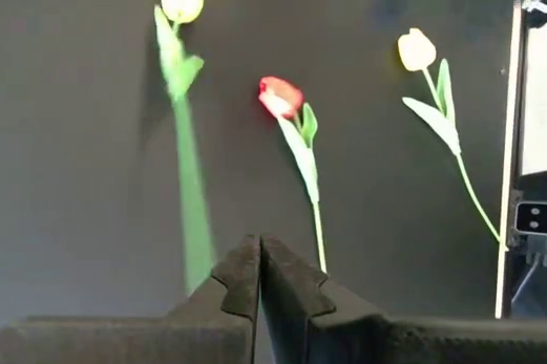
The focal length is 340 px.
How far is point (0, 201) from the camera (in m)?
0.27
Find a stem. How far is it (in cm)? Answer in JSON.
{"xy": [460, 161], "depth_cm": 45.4}
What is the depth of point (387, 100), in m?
0.41
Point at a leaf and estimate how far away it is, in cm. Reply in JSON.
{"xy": [424, 110], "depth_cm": 42.2}
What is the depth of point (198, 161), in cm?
32.5
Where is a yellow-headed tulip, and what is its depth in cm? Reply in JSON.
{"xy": [415, 46], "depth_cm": 40.2}
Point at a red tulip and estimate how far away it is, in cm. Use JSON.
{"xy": [280, 95], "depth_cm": 33.0}
